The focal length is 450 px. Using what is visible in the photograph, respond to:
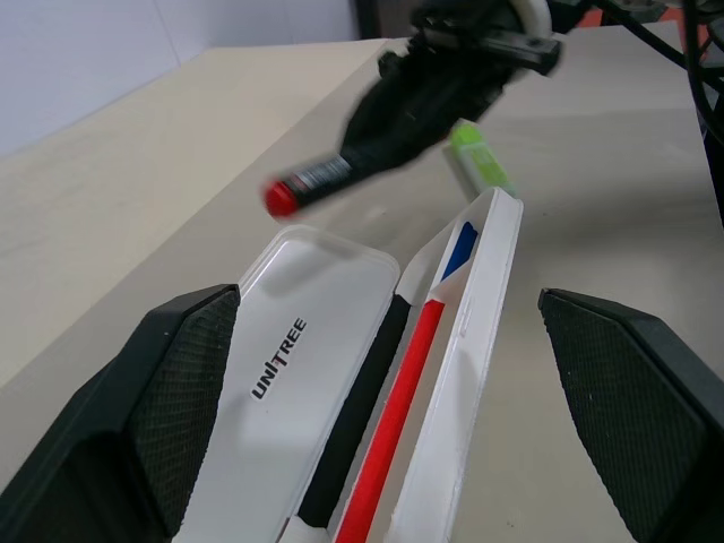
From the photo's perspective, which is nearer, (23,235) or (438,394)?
(438,394)

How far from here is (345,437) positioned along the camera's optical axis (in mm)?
189

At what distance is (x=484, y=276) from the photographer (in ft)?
0.562

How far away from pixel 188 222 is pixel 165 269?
0.067 metres

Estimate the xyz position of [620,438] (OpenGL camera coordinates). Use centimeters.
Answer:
(4.3, -2.7, -7.3)

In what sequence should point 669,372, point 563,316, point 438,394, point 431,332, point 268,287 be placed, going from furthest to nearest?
1. point 268,287
2. point 431,332
3. point 438,394
4. point 563,316
5. point 669,372

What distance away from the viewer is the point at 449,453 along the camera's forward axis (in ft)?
0.403

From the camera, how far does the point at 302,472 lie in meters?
0.189

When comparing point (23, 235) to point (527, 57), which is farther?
point (23, 235)

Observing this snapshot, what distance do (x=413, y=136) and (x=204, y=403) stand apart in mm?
162

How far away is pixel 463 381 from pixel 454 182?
25.8 centimetres

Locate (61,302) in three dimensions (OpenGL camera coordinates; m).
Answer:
(-0.223, -0.022, -0.327)

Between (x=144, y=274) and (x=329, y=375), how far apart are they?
194 mm

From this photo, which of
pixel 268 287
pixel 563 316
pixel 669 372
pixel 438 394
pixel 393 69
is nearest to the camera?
pixel 669 372

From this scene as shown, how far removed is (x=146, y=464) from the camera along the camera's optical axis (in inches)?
2.38

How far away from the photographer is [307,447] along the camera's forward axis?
198 mm

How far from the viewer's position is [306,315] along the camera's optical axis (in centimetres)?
26.2

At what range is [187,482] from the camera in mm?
73

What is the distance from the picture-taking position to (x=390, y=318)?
9.05 inches

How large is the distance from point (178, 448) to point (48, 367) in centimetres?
26.5

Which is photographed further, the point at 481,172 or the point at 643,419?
the point at 481,172

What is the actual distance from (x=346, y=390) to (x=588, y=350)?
15.2 centimetres

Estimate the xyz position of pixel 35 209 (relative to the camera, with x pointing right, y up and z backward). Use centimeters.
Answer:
(-33.6, 6.5, -45.4)
